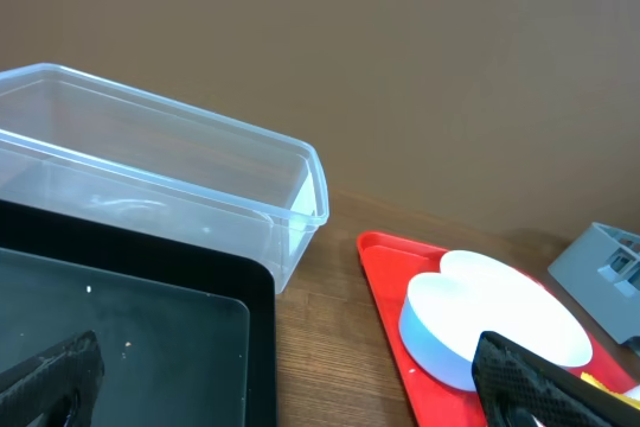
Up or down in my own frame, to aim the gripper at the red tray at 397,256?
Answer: down
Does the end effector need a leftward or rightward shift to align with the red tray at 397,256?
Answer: right
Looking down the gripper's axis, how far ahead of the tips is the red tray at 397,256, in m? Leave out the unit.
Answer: 0.356
